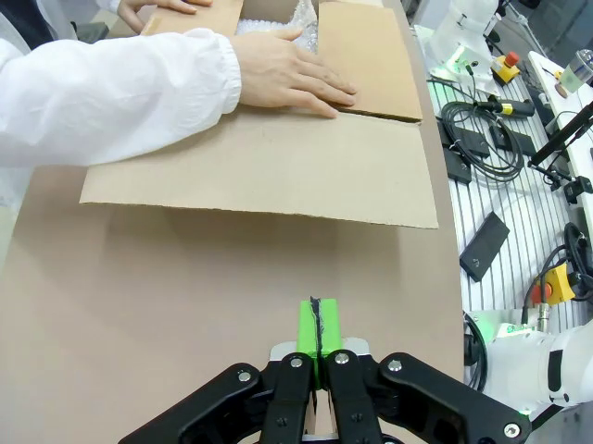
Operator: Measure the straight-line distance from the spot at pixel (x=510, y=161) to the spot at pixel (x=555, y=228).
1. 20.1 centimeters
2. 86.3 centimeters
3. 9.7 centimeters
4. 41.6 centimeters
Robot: 1
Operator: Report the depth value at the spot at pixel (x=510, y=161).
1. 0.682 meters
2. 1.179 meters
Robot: 1
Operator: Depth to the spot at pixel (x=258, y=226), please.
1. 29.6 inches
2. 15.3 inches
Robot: 2
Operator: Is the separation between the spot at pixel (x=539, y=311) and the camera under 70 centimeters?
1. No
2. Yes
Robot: 2
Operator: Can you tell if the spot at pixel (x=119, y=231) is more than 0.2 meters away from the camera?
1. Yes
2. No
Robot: 1
